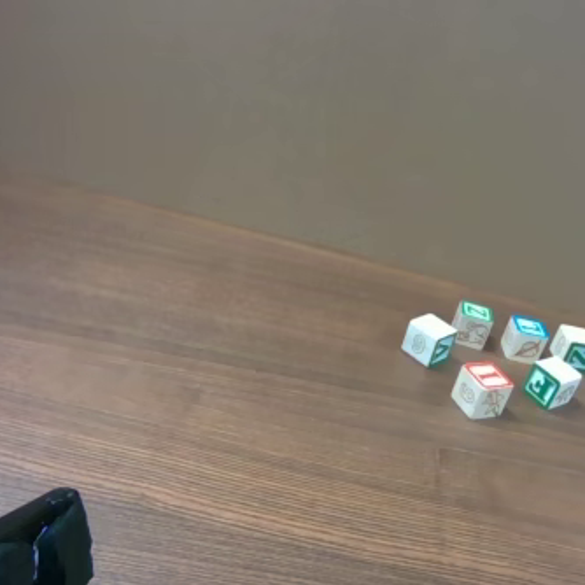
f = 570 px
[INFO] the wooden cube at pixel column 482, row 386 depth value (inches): 16.2
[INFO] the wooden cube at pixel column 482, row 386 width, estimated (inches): 1.5
